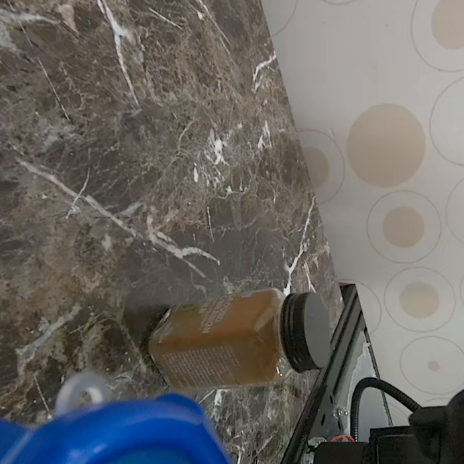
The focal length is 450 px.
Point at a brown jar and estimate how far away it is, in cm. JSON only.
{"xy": [239, 340], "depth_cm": 25.6}
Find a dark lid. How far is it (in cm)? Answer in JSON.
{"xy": [306, 315], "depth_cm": 24.7}
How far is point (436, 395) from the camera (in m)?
0.750
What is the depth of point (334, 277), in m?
0.627
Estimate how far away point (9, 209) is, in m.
0.215
